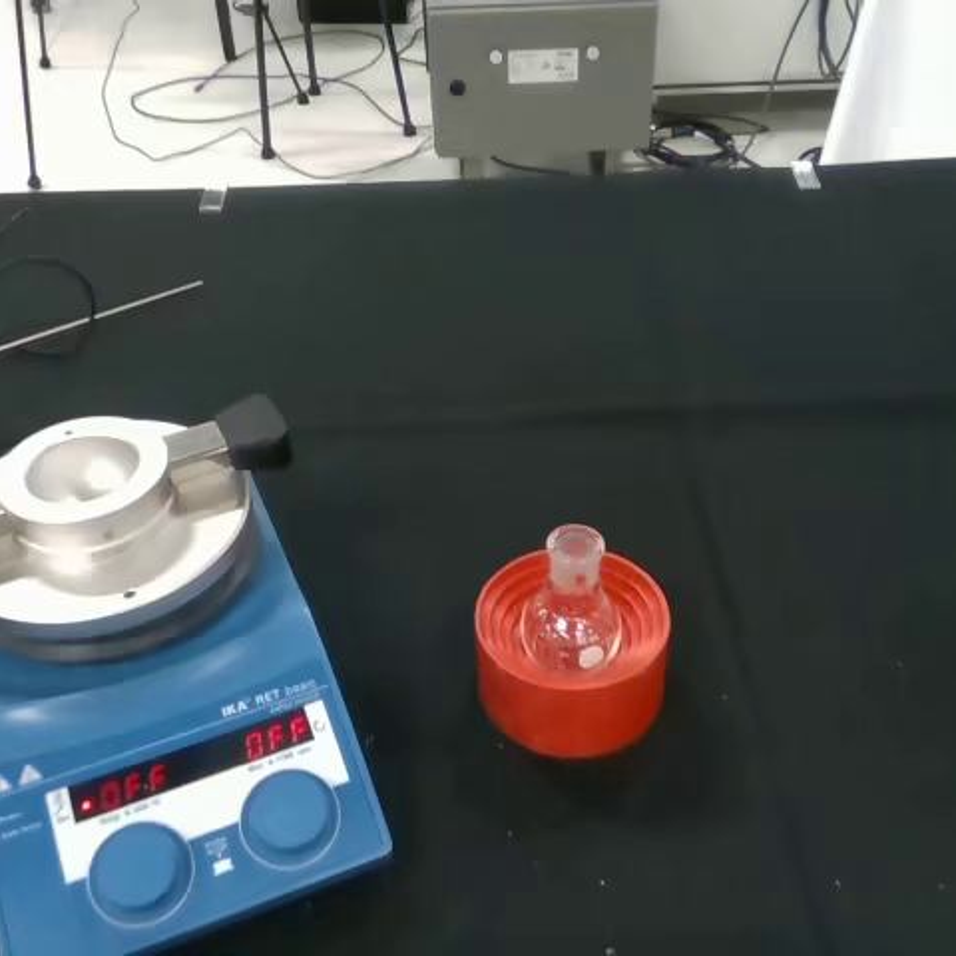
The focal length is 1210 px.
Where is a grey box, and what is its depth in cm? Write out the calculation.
Position in the image: (538, 68)
Edges: (431, 78), (652, 78)
Apparent size = 652 - 431 = 221 px
True size: about 41.6 cm
Depth = focal length * true size / apparent size = 1210 * 41.6 / 221 = 227.8 cm
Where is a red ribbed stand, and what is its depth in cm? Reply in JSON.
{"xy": [572, 680], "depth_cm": 56.6}
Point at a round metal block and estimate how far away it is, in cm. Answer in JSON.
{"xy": [98, 524], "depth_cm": 54.8}
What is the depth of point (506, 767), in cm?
58.1
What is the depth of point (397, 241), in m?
0.962
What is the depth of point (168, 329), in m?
0.873
